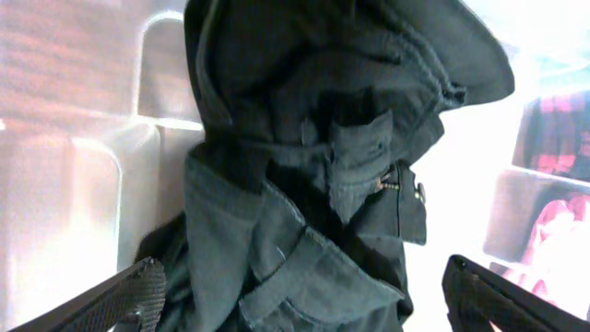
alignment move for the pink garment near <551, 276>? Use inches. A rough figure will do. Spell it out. Twelve inches right, eight inches down.
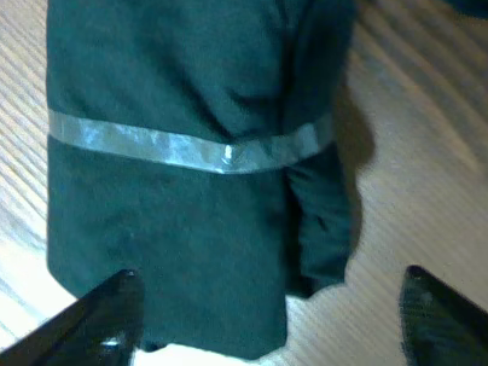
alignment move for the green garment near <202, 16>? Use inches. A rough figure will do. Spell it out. One inch left, two inches up.
